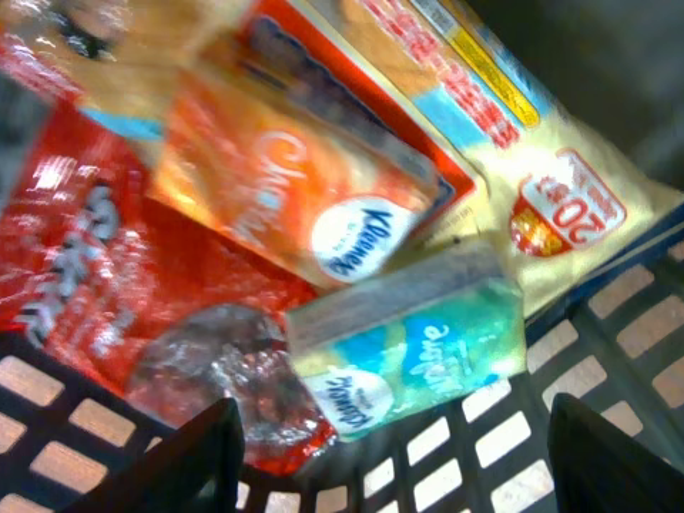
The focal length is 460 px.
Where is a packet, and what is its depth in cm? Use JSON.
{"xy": [405, 341], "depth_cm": 13.7}
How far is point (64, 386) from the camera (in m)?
0.200
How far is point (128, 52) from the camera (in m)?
0.136
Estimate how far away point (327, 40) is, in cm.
12.7
